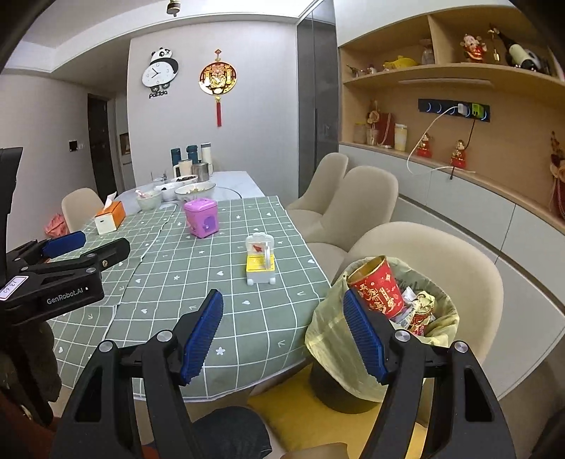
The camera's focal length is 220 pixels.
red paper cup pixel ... <378, 290>
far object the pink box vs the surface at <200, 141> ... the surface at <200, 141>
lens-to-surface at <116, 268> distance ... 436 mm
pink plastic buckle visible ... no
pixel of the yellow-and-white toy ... <260, 261>
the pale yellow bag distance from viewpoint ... 282 mm
